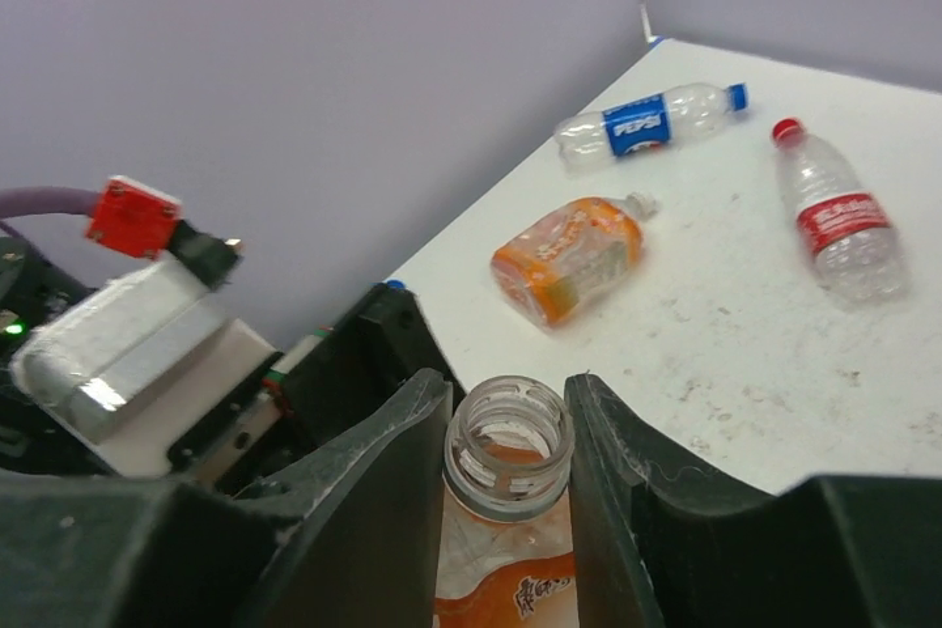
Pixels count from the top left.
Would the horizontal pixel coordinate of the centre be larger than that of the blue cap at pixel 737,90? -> no
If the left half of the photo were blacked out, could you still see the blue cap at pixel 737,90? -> yes
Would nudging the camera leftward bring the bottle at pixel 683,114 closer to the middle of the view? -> no
